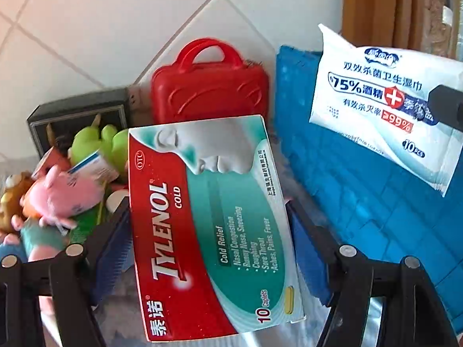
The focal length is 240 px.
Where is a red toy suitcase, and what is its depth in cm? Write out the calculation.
Position in the image: (210, 89)
Edge pixels: (150, 82), (268, 78)
Apparent size = sqrt((268 - 150)^2 + (82 - 78)^2) = 118 px
Real size: about 28.1 cm
Depth = focal length * real size / apparent size = 240 * 28.1 / 118 = 57.2 cm
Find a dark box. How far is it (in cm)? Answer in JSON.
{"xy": [80, 116], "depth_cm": 51.7}
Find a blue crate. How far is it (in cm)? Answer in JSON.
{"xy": [388, 219], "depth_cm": 22.5}
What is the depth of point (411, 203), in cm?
18.9
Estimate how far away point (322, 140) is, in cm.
36.0
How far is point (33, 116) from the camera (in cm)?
49.2
